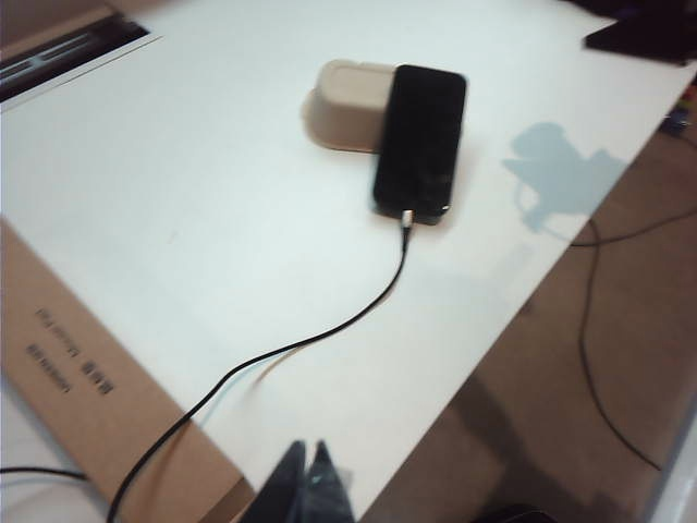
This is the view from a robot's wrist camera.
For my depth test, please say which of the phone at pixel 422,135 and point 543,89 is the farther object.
Point 543,89, it's more distant.

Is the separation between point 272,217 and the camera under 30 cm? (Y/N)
N

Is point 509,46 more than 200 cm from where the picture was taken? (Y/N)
N

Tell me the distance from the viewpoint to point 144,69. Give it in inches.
Approximately 23.6 in.

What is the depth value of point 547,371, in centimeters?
Roughly 128.8 cm from the viewpoint.

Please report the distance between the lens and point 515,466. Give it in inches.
Looks like 45.0 in.

